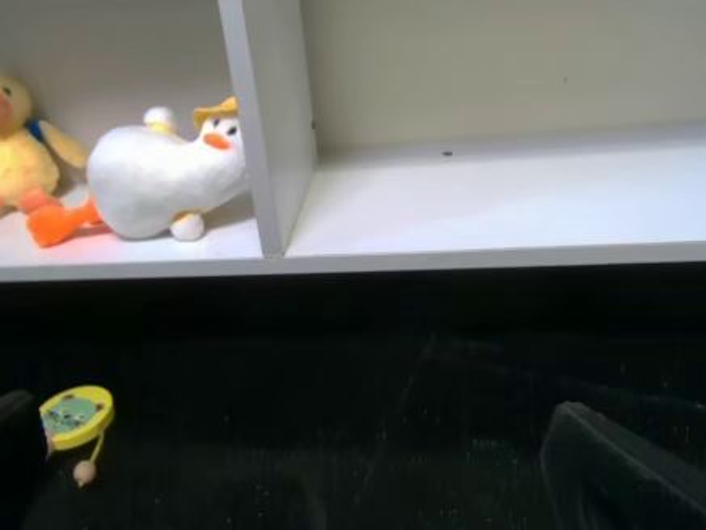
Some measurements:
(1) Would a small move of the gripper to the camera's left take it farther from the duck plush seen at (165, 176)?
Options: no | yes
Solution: no
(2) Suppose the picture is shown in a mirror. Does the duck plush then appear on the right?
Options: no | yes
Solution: yes
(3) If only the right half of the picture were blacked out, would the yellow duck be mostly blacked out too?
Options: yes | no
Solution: no
